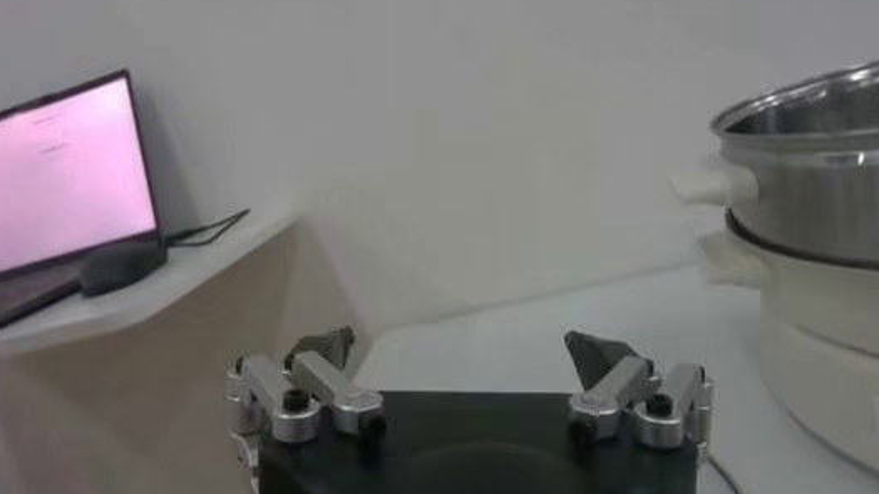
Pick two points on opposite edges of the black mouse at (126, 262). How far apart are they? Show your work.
Real size: about 9.3 cm
Endpoints: (80, 278), (166, 250)
Size in pixels = sqrt((166 - 80)^2 + (278 - 250)^2) = 90 px
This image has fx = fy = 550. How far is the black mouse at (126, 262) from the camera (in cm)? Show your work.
Distance from the camera = focal length * real size / size in pixels = 550 * 9.3 / 90 = 56.8 cm
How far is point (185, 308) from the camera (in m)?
0.844
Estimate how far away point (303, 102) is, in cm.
74.5
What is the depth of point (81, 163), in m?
0.774
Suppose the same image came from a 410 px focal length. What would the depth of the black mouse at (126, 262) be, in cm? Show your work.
Distance from the camera = focal length * real size / size in pixels = 410 * 9.3 / 90 = 42.4 cm
